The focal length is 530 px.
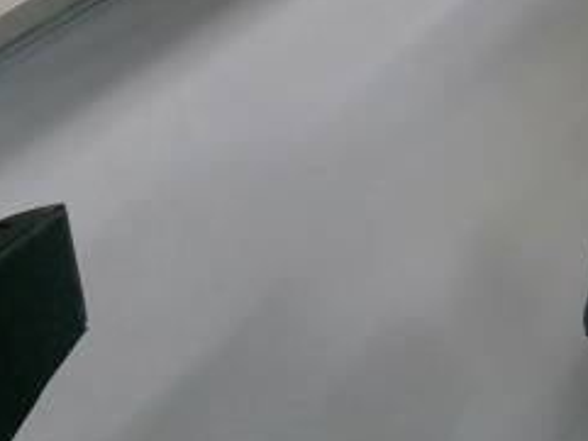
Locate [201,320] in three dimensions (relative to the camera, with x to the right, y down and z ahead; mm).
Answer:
(-23, 25, 134)

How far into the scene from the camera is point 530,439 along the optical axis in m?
0.112

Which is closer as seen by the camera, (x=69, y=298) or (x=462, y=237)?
(x=69, y=298)

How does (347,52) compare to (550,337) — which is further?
(347,52)

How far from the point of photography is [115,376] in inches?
5.04

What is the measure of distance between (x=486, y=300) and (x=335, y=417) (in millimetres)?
47

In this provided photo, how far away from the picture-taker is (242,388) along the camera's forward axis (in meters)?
0.124

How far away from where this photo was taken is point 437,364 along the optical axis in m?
0.122

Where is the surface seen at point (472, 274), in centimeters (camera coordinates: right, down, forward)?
(4.5, 1.4, 13.3)

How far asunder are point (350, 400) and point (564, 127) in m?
0.101

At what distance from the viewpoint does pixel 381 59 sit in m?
0.175

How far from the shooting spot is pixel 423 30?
18.1cm

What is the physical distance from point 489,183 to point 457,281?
3.2cm

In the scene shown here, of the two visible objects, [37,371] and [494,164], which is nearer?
[37,371]

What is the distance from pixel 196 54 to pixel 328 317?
0.106 meters

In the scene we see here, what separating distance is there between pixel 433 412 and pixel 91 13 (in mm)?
182

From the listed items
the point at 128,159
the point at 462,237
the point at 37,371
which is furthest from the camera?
the point at 128,159

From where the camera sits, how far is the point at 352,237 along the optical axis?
14.2 cm

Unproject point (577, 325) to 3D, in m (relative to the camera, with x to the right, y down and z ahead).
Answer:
(0.067, 0.025, 0.124)

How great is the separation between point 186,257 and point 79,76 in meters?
0.085

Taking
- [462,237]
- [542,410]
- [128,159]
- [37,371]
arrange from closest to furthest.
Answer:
1. [37,371]
2. [542,410]
3. [462,237]
4. [128,159]

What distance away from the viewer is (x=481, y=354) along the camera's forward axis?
0.122 m

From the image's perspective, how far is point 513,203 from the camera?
0.143 m
